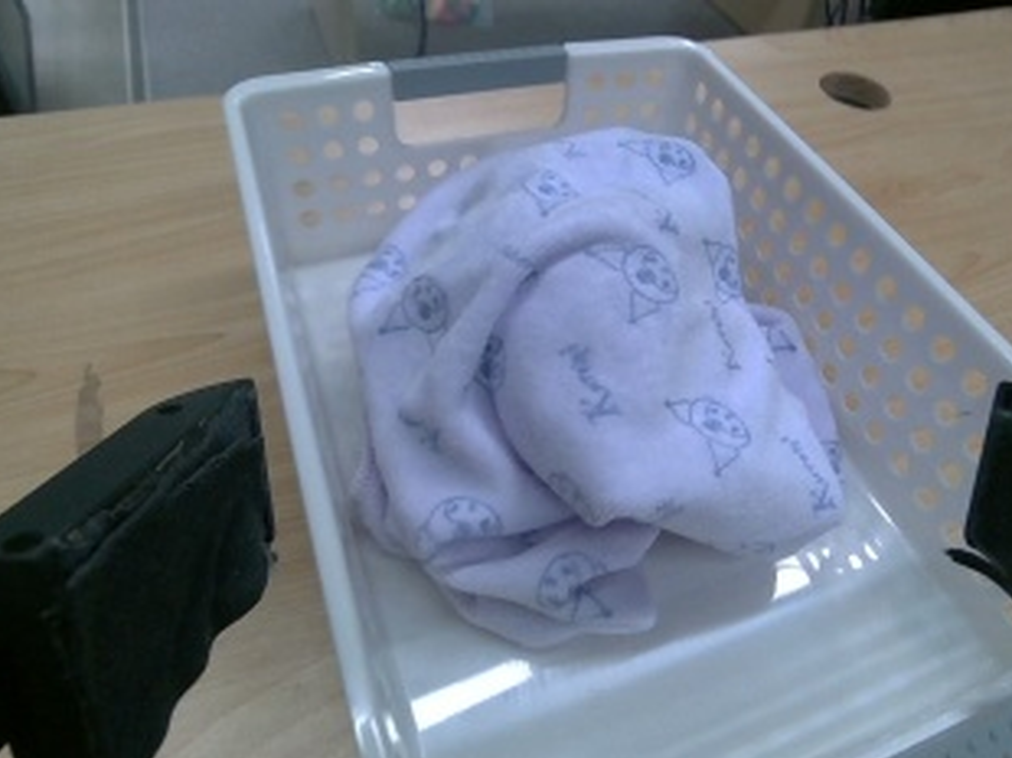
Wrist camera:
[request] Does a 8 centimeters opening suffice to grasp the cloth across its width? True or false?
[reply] False.
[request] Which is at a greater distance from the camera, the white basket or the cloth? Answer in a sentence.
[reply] In terms of distance to the camera, between the white basket and the cloth the larger belongs to the white basket.
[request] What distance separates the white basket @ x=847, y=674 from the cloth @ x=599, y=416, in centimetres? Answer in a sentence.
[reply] The estimated distance from the cloth @ x=599, y=416 to the white basket @ x=847, y=674 is 12.5 centimeters.
